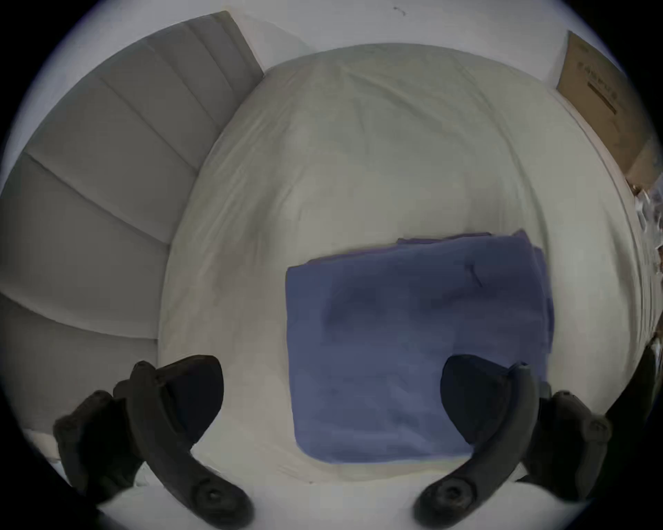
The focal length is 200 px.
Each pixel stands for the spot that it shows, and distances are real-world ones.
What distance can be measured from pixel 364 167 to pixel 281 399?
10.57 inches

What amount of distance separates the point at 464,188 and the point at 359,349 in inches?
7.86

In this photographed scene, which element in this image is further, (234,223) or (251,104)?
(251,104)

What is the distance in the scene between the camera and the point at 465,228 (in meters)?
0.163

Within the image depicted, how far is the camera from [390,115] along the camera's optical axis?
0.762 feet

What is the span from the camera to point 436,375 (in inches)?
5.25

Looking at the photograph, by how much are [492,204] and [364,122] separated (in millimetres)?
210

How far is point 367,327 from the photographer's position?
0.158 meters

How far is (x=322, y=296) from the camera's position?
0.176 metres

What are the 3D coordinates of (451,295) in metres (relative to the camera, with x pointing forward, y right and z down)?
(0.149, 0.104, 0.026)

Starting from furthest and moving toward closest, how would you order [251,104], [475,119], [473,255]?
[251,104] > [475,119] > [473,255]

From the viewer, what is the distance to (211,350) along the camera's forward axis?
19.5 cm

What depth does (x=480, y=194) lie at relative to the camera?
6.60 inches

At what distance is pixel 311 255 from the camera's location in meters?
0.196

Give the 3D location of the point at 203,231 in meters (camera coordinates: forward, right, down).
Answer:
(0.257, -0.197, -0.054)

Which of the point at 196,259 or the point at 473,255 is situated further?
the point at 196,259

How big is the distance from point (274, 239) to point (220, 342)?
0.450 feet

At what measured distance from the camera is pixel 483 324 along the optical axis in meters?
0.129

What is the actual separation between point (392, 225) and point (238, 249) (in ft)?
0.589

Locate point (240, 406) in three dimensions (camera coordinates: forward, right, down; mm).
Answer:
(167, -102, 157)

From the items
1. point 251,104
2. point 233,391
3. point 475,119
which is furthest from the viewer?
point 251,104

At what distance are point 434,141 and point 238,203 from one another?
0.282 m
